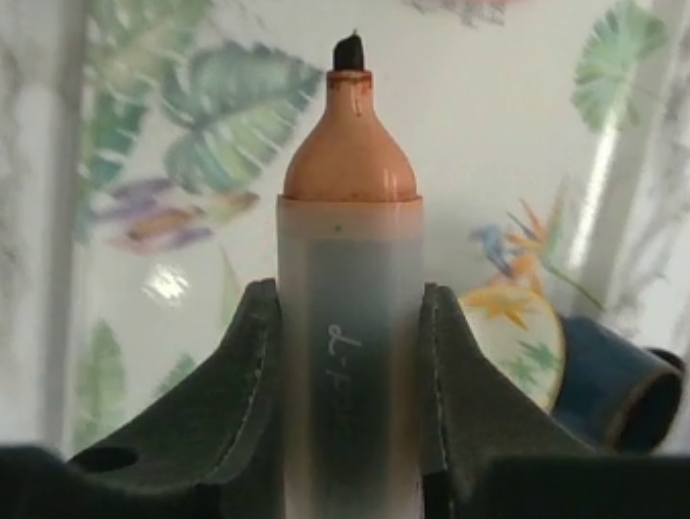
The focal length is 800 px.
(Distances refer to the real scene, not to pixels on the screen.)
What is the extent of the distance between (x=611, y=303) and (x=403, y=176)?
0.408 m

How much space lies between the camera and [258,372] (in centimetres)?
10.5

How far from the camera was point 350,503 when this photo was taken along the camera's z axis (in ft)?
0.437

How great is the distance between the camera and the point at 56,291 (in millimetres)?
292

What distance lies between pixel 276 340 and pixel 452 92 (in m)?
0.250

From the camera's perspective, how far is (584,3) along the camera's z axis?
374 mm

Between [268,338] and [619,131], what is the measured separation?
36.2 cm

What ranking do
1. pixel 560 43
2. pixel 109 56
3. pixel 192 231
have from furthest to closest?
1. pixel 560 43
2. pixel 192 231
3. pixel 109 56

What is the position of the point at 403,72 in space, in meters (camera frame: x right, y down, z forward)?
(0.024, -0.078, 0.331)

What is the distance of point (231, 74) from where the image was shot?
11.44 inches

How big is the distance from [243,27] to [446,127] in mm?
111

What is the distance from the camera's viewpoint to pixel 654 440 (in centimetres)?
42.7

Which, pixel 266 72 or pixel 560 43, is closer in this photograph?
pixel 266 72

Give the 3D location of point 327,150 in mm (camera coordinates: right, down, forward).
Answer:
(-3, -18, 128)

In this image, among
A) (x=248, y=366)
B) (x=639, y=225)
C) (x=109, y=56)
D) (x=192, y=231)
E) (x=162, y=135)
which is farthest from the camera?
(x=639, y=225)

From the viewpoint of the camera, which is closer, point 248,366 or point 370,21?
point 248,366

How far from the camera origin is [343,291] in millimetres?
128

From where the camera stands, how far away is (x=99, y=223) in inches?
11.32

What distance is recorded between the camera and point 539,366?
38.4 cm

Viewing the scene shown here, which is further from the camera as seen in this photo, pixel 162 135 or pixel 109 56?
pixel 162 135

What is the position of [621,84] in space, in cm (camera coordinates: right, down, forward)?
(14.9, -9.4, 41.7)

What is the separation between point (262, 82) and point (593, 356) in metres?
0.228
